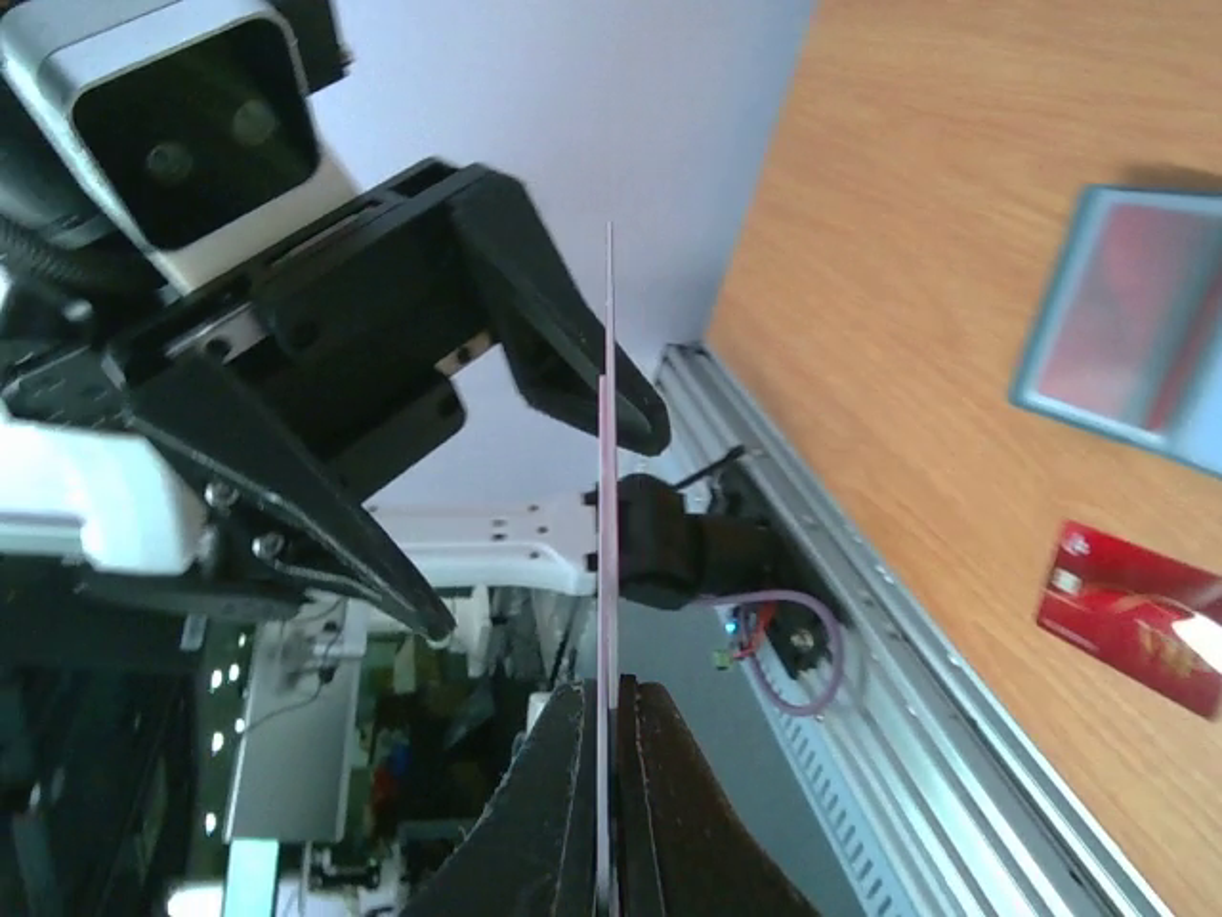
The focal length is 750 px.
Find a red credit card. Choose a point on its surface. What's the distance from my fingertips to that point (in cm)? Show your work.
Where the fingertips would meet: pixel (610, 719), depth ≈ 9.5 cm
Red credit card: pixel (1127, 602), depth ≈ 31.7 cm
Forward = object depth - fingertip depth = 31.7 - 9.5 = 22.2 cm
Right of the fingertips ≈ 22.2 cm
Down from the fingertips ≈ 3.0 cm
Total distance = √(forward² + right² + down²) = √(22.2² + 22.2² + 3.0²) = 31.5 cm
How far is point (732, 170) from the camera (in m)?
0.739
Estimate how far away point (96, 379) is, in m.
0.257
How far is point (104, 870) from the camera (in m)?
3.183
